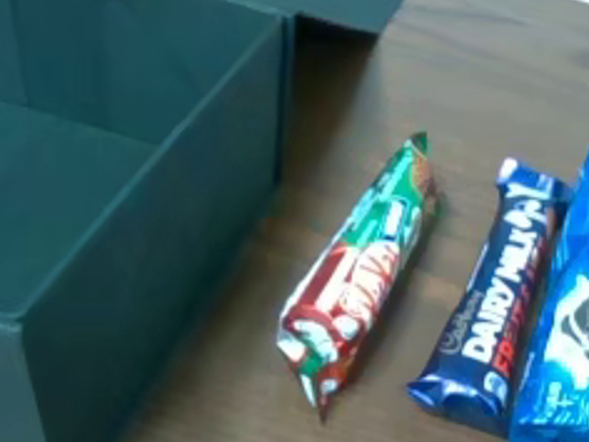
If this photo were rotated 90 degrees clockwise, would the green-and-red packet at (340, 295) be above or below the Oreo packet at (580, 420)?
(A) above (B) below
A

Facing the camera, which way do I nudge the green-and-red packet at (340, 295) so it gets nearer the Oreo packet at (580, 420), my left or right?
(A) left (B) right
A

